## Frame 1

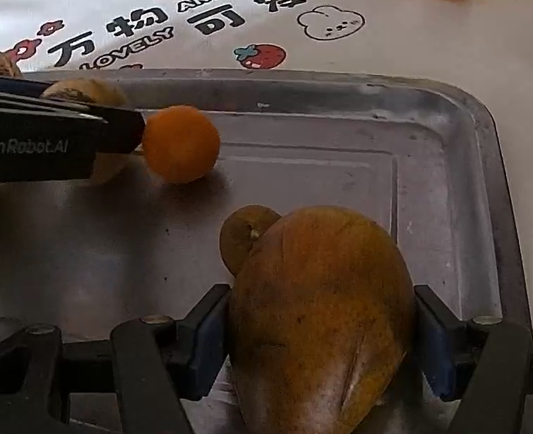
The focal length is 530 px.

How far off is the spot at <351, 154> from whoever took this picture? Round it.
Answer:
Roughly 0.24 meters.
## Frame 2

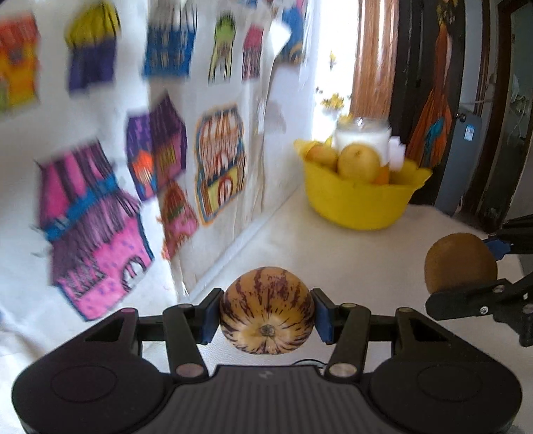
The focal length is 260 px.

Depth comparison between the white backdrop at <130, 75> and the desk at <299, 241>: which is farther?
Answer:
The desk.
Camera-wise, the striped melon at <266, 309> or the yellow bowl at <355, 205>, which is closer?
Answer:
The striped melon.
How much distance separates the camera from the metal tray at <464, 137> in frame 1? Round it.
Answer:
Roughly 0.22 meters.
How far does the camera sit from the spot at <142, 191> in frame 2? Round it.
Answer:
Roughly 0.16 meters.
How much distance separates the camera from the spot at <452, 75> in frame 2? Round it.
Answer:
Roughly 0.79 meters.
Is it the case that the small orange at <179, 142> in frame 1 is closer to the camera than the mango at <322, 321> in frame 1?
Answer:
No.
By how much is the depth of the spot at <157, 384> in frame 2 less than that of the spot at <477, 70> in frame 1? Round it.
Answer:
0.22 meters.
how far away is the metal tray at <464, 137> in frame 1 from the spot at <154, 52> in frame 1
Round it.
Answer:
Roughly 0.19 meters.
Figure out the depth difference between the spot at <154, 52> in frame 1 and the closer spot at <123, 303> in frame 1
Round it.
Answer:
Roughly 0.11 meters.
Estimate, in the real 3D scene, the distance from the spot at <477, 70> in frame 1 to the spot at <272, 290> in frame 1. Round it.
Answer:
Roughly 0.21 meters.
